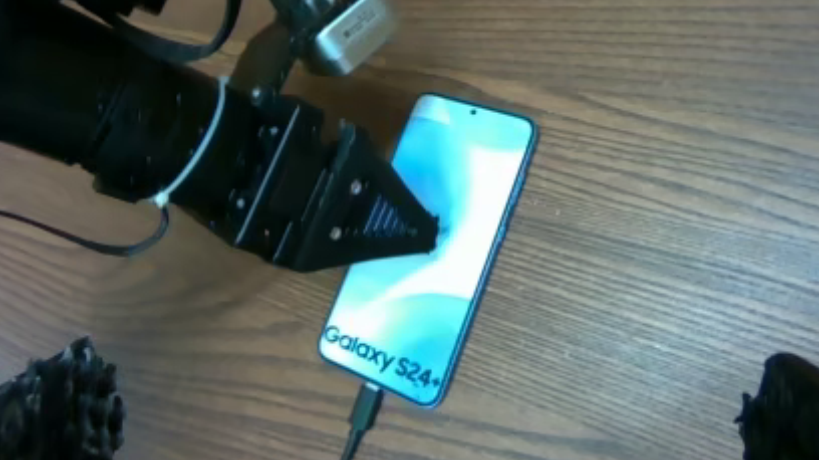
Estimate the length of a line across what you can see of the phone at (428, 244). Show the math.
Actual size ~ 15.7 cm
Edge pixels: (376, 383), (481, 107)
Apparent size = sqrt((481 - 376)**2 + (383 - 107)**2) = 295 px
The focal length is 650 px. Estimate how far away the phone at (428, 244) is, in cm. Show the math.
Distance from the camera = focal length * actual size / apparent size = 650 * 15.7 / 295 = 34.6 cm
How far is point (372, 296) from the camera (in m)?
0.354
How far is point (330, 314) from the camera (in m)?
0.359
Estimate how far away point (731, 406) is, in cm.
28.3
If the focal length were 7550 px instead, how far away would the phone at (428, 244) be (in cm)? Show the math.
Distance from the camera = focal length * actual size / apparent size = 7550 * 15.7 / 295 = 401.8 cm
